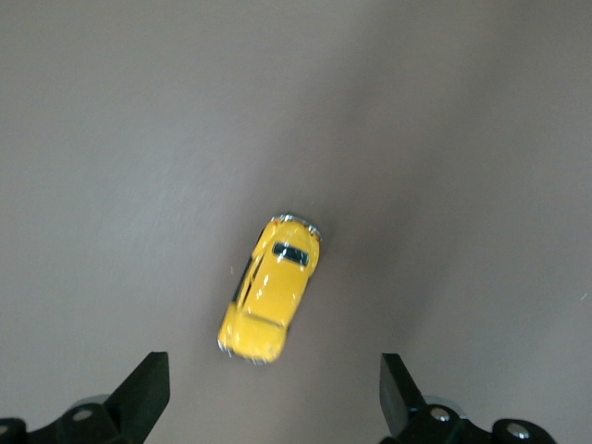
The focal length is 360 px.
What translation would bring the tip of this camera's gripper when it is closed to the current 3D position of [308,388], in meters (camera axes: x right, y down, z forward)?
(0.018, 0.067, 0.119)

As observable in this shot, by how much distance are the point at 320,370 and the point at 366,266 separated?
0.09 meters

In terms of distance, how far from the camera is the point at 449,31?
0.28 m

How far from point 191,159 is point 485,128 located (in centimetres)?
23.1

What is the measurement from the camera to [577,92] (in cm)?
29.5

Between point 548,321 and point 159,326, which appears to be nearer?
point 159,326

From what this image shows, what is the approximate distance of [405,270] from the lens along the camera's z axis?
0.29m

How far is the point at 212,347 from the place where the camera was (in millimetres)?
270

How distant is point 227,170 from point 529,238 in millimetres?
254

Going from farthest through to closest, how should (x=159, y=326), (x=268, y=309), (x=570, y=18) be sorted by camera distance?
(x=570, y=18), (x=159, y=326), (x=268, y=309)

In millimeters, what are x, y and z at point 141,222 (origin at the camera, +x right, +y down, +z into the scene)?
(-113, -3, 256)

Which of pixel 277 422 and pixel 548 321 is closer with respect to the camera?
pixel 277 422

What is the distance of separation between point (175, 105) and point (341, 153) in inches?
4.92

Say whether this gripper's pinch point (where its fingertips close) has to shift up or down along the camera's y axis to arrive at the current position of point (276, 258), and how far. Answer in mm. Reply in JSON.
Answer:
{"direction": "up", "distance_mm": 40}

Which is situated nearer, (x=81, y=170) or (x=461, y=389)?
(x=81, y=170)

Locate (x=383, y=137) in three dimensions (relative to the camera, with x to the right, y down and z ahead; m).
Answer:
(0.065, -0.068, 0.275)

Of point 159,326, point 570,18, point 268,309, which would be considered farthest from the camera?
point 570,18

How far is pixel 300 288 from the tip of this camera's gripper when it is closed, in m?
0.08

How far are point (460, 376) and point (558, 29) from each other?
297 mm

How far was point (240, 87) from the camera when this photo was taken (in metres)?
0.26

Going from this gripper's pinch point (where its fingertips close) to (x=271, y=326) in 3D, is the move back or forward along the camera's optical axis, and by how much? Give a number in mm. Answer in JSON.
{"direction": "forward", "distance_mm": 81}

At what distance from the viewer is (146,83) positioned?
24.9cm

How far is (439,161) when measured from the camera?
28.3cm

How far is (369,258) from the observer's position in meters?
0.28

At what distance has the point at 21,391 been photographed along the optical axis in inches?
9.99

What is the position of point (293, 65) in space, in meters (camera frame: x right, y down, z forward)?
(-0.004, -0.118, 0.261)

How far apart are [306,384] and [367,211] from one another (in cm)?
14.5
